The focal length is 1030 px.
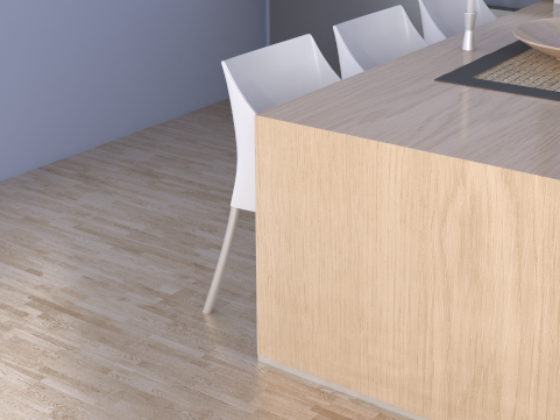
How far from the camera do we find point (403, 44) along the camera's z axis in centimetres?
365

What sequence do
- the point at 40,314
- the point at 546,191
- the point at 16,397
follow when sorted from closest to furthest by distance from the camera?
the point at 546,191 < the point at 16,397 < the point at 40,314

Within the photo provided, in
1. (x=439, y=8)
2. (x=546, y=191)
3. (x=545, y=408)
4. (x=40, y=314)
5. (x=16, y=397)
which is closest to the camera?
(x=546, y=191)

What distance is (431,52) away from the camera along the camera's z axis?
10.7ft

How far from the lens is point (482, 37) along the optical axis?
3466 millimetres

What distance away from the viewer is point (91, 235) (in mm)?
3729

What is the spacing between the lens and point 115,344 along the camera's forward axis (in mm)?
3011

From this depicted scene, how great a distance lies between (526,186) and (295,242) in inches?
27.0

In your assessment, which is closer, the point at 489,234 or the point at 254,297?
the point at 489,234

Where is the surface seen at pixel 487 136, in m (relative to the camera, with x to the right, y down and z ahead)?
(0.50, -0.18, 2.48)

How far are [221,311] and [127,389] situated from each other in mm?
490

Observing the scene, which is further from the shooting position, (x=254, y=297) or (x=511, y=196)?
(x=254, y=297)

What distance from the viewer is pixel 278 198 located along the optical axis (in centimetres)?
269

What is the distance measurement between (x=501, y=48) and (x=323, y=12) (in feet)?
6.41

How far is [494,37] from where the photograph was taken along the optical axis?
347cm

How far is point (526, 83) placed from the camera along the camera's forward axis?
9.58ft

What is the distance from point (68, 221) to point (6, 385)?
1.12m

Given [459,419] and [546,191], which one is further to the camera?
[459,419]

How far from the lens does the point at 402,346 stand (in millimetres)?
2606

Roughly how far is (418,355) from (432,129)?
22.0 inches

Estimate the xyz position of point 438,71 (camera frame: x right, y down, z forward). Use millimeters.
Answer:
(473, -413, 3053)

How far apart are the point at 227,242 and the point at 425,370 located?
0.76 meters

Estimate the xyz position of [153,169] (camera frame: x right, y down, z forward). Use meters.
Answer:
(-0.54, -0.17, 4.37)
